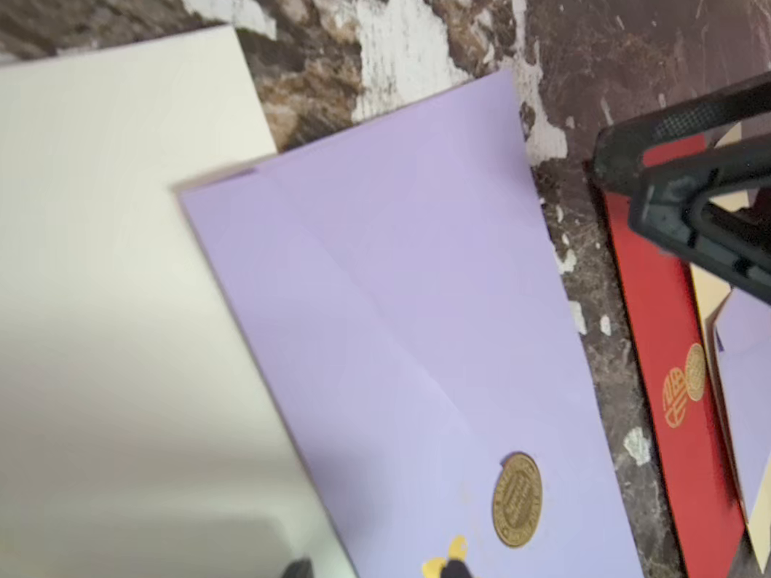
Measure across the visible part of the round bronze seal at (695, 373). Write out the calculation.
Actual size ≈ 2.6 cm
Opposite edges: (695, 343), (695, 400)
Size in pixels = 400 − 343 = 57 px
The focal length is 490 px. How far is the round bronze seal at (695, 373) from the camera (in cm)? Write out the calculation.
Distance from the camera = focal length × actual size / size in pixels = 490 × 2.6 / 57 = 22.4 cm
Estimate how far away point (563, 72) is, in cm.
17.4
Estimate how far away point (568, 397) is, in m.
0.169
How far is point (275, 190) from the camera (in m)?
0.102
